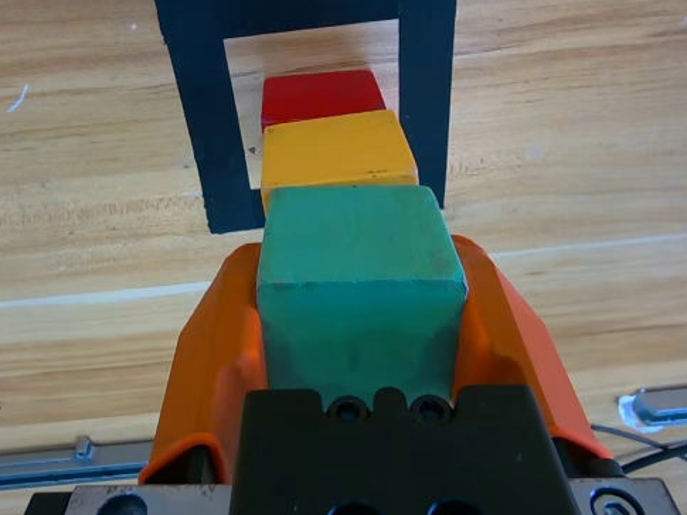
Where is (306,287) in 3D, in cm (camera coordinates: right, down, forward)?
(-0.7, 0.6, 10.6)

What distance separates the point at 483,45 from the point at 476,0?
1.7 centimetres

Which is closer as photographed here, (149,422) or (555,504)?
(555,504)

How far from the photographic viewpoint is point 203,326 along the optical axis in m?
0.10

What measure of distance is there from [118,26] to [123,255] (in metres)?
0.10

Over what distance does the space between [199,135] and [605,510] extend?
0.604ft

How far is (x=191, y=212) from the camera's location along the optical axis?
23.4 centimetres

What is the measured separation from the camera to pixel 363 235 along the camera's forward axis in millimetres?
118

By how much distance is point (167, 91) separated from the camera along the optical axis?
20.0cm

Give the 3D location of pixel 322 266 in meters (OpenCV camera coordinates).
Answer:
(-0.004, 0.002, 0.110)

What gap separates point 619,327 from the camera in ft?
0.99

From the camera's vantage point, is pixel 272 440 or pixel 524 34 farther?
pixel 524 34

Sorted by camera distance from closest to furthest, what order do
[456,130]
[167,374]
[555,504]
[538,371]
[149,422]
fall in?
1. [555,504]
2. [538,371]
3. [456,130]
4. [167,374]
5. [149,422]

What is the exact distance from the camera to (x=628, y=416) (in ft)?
1.11

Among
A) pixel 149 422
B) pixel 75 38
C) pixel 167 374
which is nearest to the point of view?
pixel 75 38

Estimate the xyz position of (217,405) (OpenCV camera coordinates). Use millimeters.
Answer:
(-20, 23, 88)

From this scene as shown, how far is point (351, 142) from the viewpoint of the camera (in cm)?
15.5

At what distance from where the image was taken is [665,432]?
36.6 centimetres

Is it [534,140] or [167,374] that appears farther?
[167,374]

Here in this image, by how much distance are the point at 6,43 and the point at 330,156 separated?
128mm

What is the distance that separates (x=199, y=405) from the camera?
3.47 inches

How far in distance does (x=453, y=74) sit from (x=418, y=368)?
12.9 cm

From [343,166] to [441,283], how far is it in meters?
0.05
